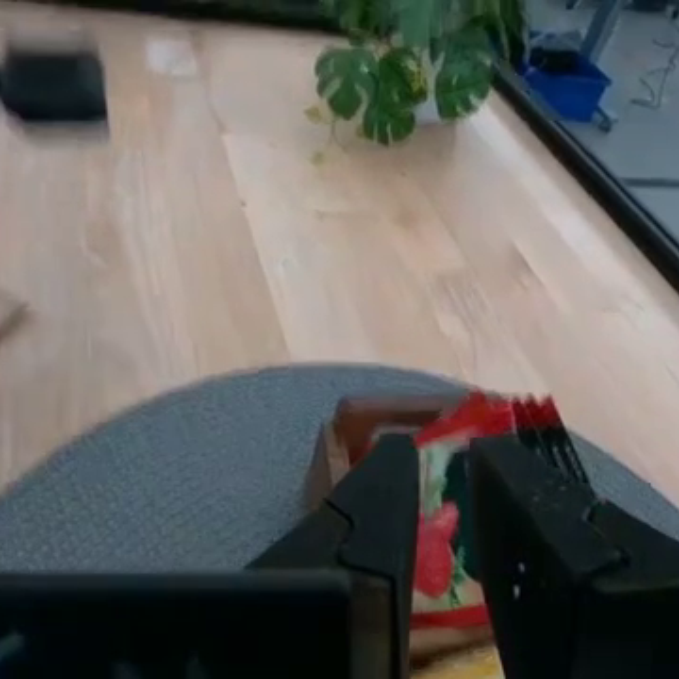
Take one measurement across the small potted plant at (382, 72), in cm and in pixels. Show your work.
Real span ≈ 13.5 cm
Edges: (315, 72), (491, 72)
Span in the image = 491 - 315 = 176 px
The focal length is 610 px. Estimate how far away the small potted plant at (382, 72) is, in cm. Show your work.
Distance from the camera = focal length * real span / span in the image = 610 * 13.5 / 176 = 46.8 cm
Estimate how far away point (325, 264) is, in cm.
37.8
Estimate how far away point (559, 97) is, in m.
2.67
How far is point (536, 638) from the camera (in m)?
0.07
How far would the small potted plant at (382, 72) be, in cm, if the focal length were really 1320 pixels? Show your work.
Distance from the camera = focal length * real span / span in the image = 1320 * 13.5 / 176 = 101.2 cm
